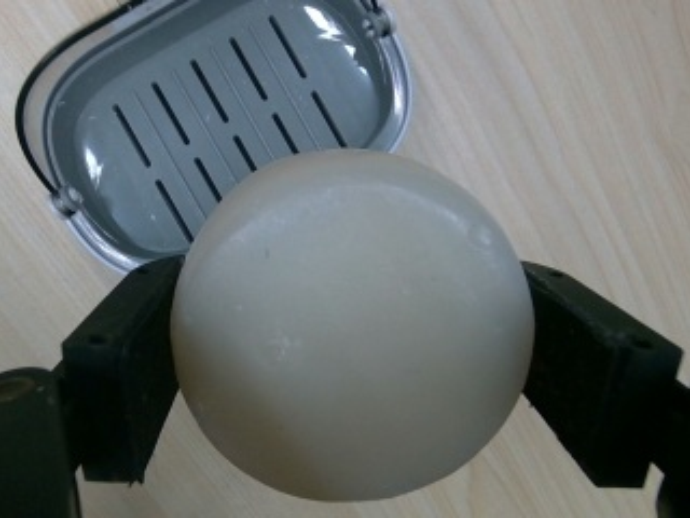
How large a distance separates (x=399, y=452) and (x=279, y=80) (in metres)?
0.160

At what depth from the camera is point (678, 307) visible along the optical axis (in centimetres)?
26.1

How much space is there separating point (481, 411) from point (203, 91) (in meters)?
0.164

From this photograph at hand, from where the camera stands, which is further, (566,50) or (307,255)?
(566,50)

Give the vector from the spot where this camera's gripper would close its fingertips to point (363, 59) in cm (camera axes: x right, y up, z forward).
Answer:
(0.9, 9.1, 8.8)

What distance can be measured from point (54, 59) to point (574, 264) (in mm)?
254

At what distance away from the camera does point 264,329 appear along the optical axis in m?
0.076

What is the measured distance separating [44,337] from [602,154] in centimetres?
27.5

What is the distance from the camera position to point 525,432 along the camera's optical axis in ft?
0.848

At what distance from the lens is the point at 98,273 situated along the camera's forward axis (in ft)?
0.652

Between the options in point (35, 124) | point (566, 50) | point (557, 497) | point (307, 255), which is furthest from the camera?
point (557, 497)

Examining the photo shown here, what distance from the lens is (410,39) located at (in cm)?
20.7

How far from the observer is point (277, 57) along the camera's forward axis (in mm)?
193

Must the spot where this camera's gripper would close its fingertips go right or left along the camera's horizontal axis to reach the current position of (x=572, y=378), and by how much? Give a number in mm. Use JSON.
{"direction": "right", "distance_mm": 39}

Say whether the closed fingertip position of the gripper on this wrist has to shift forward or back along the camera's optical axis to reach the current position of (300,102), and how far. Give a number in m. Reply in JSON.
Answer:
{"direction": "forward", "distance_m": 0.086}

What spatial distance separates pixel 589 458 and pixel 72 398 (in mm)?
79

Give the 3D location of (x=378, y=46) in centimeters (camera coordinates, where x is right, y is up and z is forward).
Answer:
(1.4, 9.0, 20.0)

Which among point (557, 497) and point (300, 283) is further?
point (557, 497)

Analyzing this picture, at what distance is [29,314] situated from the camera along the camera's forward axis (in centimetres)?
19.6

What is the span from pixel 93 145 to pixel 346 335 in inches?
6.39

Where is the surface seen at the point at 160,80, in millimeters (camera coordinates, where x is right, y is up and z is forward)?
(-75, 73, 185)

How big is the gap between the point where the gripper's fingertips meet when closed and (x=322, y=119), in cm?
11.2

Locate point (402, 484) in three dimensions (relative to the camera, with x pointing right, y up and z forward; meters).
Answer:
(0.010, -0.040, 0.085)

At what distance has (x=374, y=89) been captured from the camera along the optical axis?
20.4 centimetres

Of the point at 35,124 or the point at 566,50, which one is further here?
the point at 566,50

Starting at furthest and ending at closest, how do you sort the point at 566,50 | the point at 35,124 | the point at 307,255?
the point at 566,50, the point at 35,124, the point at 307,255

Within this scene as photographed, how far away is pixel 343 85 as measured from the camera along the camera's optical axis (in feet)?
0.660
